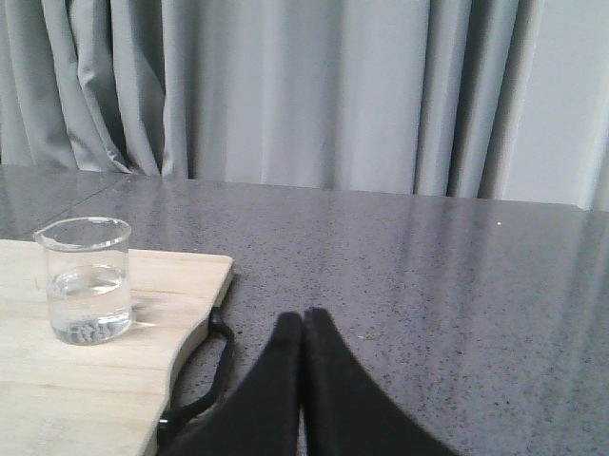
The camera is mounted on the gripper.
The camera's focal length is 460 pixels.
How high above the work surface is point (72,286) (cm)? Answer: 5.5
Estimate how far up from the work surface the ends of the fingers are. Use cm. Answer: 11.1
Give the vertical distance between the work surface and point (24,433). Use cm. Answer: 1.8
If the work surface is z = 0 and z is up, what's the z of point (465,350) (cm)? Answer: 0.0
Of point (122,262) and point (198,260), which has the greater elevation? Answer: point (122,262)
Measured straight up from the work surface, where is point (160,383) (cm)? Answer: 1.9
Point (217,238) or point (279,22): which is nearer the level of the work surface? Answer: point (217,238)
